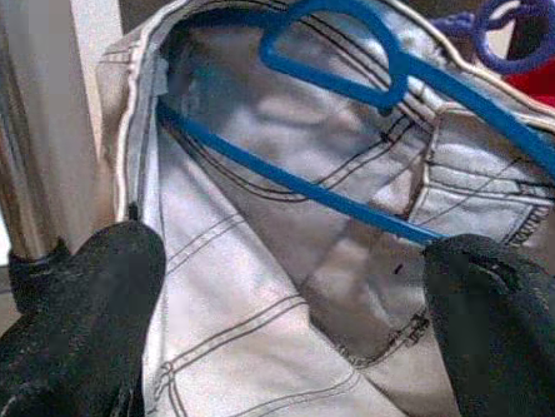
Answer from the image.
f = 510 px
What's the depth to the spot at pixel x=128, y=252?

The camera is 0.087 m from the spot at pixel x=128, y=252.

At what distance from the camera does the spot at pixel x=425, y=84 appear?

It's 0.244 m away.

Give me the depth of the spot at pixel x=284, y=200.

About 0.299 m from the camera.

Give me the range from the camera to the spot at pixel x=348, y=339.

The depth is 0.340 m.

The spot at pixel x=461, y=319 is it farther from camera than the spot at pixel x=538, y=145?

No.

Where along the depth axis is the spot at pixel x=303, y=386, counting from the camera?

Roughly 0.309 m from the viewpoint.

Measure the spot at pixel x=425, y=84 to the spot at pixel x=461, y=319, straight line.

Approximately 0.179 m.

